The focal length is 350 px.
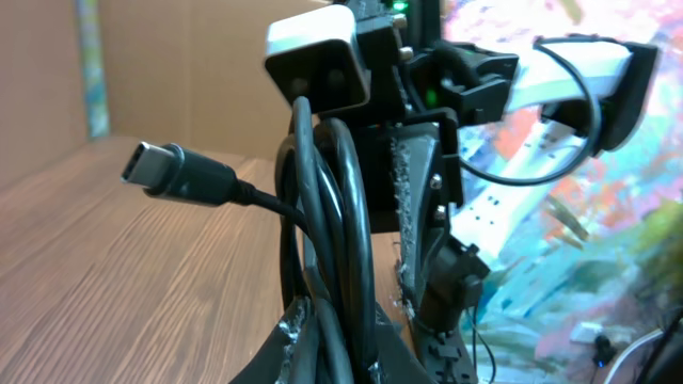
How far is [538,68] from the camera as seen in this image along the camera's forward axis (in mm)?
328

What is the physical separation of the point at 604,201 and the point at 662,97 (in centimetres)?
33.2

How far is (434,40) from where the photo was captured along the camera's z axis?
255mm

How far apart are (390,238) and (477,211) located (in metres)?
0.32

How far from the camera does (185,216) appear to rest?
2.205ft

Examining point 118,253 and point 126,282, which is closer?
point 126,282

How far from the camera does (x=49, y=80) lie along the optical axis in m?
0.71

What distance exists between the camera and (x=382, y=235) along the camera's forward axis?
755 millimetres

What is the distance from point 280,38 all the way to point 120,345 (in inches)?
17.25

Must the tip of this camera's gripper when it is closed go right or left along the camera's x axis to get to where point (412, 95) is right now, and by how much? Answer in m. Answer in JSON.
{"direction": "right", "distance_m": 0.049}

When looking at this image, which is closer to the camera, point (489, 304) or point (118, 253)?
point (118, 253)

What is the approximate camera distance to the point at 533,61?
32.5 centimetres

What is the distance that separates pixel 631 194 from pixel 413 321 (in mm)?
1029

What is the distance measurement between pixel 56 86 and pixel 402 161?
0.88 m

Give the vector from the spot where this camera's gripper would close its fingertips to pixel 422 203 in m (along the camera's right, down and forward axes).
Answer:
(0.037, -0.029, 0.064)

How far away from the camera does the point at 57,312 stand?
439mm

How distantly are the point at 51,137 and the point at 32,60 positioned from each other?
0.521 ft

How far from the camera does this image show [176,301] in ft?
1.61

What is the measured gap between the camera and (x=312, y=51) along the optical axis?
148 millimetres

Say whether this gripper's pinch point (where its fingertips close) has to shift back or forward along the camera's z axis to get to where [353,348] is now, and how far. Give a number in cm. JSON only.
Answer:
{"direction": "back", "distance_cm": 2.3}

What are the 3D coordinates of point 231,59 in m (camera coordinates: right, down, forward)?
(-0.276, -0.330, 0.855)

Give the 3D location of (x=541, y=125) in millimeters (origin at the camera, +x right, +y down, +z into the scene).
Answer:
(258, -87, 447)

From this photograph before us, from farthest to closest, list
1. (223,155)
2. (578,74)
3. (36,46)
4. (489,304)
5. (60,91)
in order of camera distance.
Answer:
(489,304)
(223,155)
(60,91)
(36,46)
(578,74)

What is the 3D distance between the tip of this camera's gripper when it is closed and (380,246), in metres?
0.63

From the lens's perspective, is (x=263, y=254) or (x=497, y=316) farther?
(x=497, y=316)

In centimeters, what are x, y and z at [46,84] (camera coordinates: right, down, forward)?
(-61.0, -22.2, 70.7)

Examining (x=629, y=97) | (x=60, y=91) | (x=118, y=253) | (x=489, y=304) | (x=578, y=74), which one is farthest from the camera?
(x=489, y=304)
